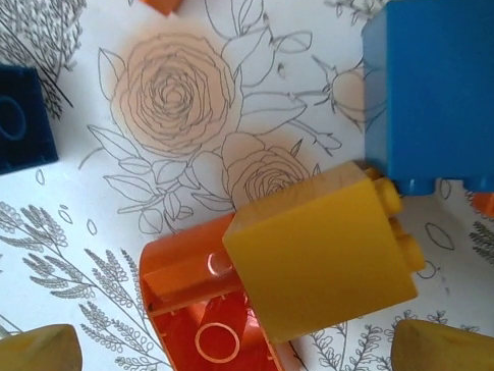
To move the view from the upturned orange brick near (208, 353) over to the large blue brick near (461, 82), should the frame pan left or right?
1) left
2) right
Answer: 2
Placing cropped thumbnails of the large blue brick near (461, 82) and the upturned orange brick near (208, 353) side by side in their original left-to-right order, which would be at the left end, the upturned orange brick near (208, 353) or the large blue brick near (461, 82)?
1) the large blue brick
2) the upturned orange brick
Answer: 2
